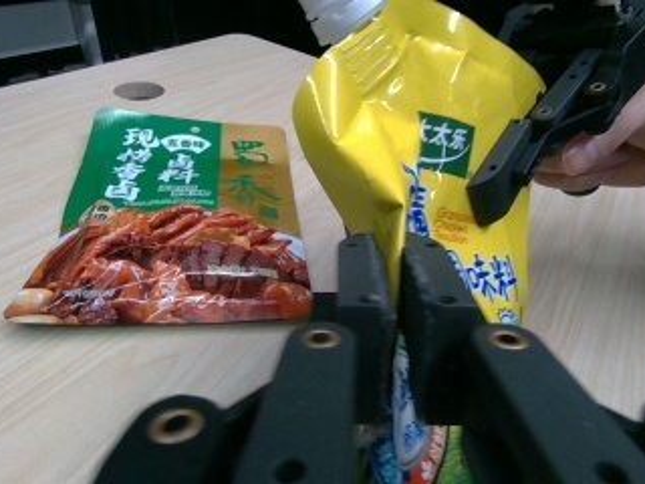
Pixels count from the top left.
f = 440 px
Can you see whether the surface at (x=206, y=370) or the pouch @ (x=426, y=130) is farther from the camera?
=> the surface at (x=206, y=370)
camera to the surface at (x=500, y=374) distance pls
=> 2.4 inches
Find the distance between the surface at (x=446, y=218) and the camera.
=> 6.0 inches
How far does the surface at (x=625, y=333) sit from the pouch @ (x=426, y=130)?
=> 9.2 inches
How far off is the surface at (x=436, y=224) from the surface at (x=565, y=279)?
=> 8.7 inches
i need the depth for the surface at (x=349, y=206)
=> 4.9 inches
